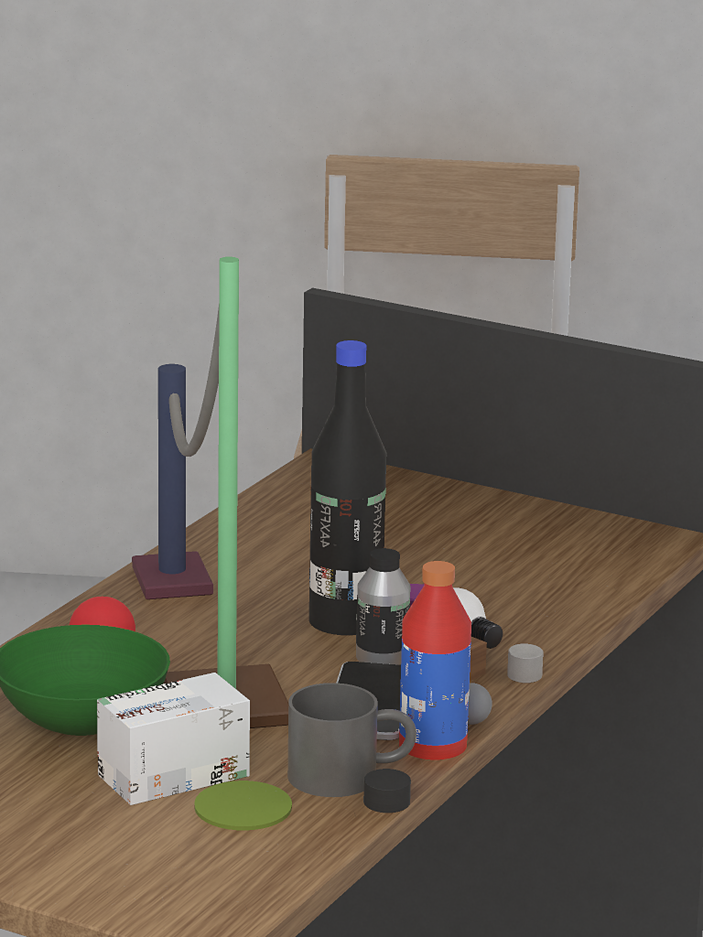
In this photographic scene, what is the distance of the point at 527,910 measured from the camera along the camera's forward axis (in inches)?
143.73

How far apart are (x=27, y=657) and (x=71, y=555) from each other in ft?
8.409

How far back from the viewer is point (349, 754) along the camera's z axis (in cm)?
275.5

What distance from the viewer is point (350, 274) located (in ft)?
17.228

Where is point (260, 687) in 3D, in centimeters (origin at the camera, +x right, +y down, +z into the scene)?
(-8.9, 21.3, 294.5)

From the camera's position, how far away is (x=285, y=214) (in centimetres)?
522.2

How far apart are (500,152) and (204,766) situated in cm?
254.0

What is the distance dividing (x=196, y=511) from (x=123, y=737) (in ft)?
8.903

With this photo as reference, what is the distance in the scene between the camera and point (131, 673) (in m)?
2.944

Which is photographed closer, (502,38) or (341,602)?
(341,602)

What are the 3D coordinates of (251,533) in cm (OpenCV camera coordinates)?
(-11.1, 7.1, 334.4)

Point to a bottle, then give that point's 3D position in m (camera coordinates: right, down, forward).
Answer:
(436, 666), at (0.079, 0.184, 2.806)

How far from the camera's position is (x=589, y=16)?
5.049 meters

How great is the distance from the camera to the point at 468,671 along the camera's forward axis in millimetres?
2831

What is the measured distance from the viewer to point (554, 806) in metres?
3.584

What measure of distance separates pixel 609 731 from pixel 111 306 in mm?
2025

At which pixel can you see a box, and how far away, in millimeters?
(173, 737), 2744 millimeters

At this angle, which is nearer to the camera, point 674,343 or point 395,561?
point 395,561

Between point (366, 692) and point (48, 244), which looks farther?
point (48, 244)
